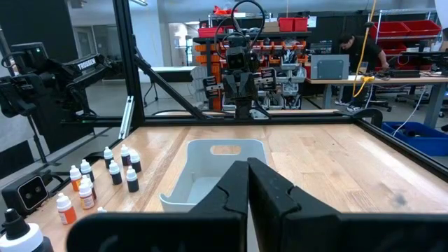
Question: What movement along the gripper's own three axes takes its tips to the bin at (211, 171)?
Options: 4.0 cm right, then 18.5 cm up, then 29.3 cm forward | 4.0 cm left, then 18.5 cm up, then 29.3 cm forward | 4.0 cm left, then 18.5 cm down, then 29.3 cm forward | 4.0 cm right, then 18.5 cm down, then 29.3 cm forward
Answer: 4.0 cm left, then 18.5 cm down, then 29.3 cm forward

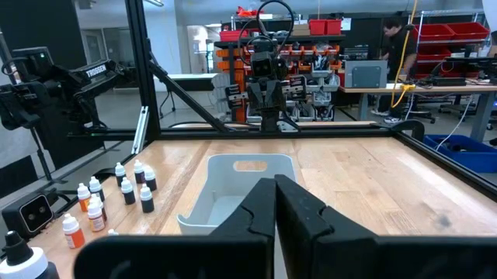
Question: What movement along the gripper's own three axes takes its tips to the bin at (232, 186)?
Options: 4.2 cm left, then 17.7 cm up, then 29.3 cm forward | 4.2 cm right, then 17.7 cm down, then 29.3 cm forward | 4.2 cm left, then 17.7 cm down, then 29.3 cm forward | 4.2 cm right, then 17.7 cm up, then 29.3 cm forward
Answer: 4.2 cm left, then 17.7 cm down, then 29.3 cm forward

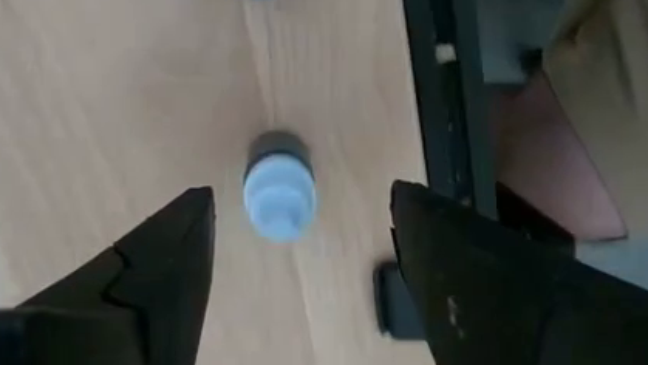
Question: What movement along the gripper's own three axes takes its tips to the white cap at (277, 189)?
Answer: 0.5 cm left, then 0.0 cm up, then 0.3 cm forward.

